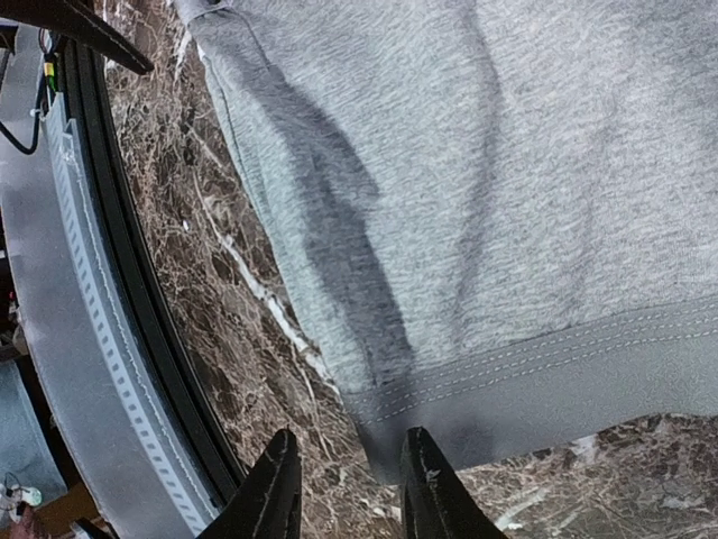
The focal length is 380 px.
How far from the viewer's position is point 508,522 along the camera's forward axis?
0.11 meters

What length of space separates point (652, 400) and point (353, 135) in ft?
0.36

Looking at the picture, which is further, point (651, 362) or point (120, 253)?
point (120, 253)

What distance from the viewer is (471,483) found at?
117mm

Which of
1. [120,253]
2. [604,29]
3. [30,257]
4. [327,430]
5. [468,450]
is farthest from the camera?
[30,257]

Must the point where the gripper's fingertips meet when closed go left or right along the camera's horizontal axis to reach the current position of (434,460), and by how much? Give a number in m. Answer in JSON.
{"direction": "right", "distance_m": 0.019}

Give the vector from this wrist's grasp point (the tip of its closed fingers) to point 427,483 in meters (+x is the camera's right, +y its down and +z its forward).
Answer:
(0.016, -0.007, -0.023)

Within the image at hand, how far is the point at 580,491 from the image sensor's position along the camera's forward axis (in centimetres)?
9.6

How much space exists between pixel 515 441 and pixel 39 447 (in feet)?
3.22

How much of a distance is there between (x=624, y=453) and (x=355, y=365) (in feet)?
0.30

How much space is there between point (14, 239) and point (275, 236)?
0.58m

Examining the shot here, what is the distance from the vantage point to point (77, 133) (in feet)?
0.78

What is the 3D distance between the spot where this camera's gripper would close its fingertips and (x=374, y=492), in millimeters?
63

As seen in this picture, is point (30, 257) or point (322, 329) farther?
point (30, 257)

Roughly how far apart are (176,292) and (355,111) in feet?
0.44

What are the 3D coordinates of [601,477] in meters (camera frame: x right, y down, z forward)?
(0.081, 0.066, 0.092)

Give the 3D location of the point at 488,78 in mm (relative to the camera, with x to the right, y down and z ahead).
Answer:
(35, -48, 83)

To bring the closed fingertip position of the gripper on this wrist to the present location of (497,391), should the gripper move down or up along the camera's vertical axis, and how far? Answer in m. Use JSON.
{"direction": "up", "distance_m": 0.019}

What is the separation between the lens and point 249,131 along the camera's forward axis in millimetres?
119

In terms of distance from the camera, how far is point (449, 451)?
105mm

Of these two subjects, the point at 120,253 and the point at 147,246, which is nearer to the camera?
the point at 147,246

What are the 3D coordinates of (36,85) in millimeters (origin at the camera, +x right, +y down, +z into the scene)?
(-356, -209, 302)

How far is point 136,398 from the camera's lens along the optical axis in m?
0.24

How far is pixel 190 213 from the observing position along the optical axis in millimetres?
170

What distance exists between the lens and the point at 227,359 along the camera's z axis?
0.568 feet

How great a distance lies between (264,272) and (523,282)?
98mm

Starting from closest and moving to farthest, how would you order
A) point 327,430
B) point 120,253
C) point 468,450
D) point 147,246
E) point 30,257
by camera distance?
point 468,450
point 327,430
point 147,246
point 120,253
point 30,257
